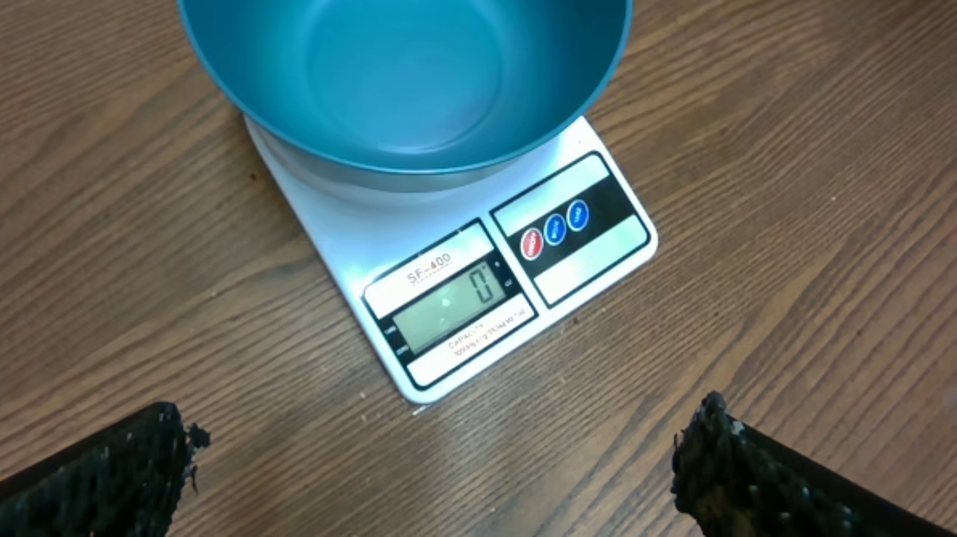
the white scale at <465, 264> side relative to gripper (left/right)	Right
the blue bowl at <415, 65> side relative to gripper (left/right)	Left
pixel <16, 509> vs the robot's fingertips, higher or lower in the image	Lower
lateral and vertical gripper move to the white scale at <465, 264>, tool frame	1.0 cm right, 4.3 cm down
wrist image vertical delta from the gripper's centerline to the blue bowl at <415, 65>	4.2 cm up
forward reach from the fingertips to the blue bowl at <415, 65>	19.1 cm
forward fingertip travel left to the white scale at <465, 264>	14.9 cm
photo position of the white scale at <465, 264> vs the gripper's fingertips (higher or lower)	Higher
